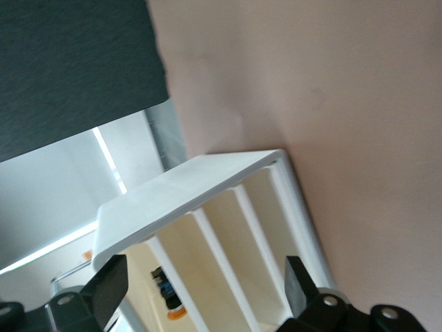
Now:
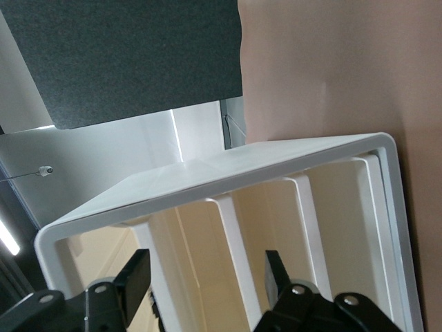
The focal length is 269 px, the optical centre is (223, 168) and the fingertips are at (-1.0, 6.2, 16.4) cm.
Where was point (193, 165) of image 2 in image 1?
[158, 188]
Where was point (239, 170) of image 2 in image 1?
[202, 190]
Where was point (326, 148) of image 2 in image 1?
[249, 165]
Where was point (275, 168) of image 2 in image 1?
[223, 184]
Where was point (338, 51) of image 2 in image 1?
[243, 94]
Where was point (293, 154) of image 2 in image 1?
[231, 172]
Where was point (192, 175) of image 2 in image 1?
[168, 198]
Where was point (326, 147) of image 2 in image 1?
[249, 164]
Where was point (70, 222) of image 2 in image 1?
[109, 248]
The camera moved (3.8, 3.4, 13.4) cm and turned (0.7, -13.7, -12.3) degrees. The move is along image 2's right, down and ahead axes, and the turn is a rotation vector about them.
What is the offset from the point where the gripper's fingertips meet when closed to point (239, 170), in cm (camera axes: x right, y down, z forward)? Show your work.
In image 1: (202, 190)
Lens distortion: small
With the camera's turn undone = (202, 190) rotated by (-0.7, 13.7, 12.3) degrees = (262, 195)
Disparity in y = 195 - 170 = 25 px
Pixels from centre = 195 - 168 = 27 px
Depth = (focal length * move down - pixels from centre * move ahead) / disparity = (269 * 3.4 - 27 * 13.4) / 25 = (914.6 - 361.8) / 25 = 552.8 / 25 = 22.1 cm
Right of the camera = (x - centre x) * depth / focal length = (239 - 223) * 22.1 / 269 = 1.3 cm
Down from the camera = (y - centre y) * depth / focal length = (170 - 168) * 22.1 / 269 = 0.2 cm
From the fingertips = (right, down, depth) - fingertips = (1.3, 0.2, 22.1) - (-1.0, 6.2, 16.4) = (2.3, -6.0, 5.7) cm
Between the fingers? no
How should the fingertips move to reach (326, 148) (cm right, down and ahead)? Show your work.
In image 1: (249, 165)
Lens distortion: small
With the camera's turn undone = (249, 165) rotated by (-0.7, 13.7, 12.3) degrees = (316, 181)
Disparity in y = 181 - 148 = 33 px
Pixels from centre = 181 - 168 = 13 px
Depth = (focal length * move down - pixels from centre * move ahead) / disparity = (269 * 3.4 - 13 * 13.4) / 33 = (914.6 - 174.2) / 33 = 740.4 / 33 = 22.4 cm
Right of the camera = (x - centre x) * depth / focal length = (326 - 223) * 22.4 / 269 = 8.6 cm
Down from the camera = (y - centre y) * depth / focal length = (148 - 168) * 22.4 / 269 = -1.7 cm
From the fingertips = (right, down, depth) - fingertips = (8.6, -1.7, 22.4) - (-1.0, 6.2, 16.4) = (9.6, -7.9, 6.0) cm
Between the fingers? no
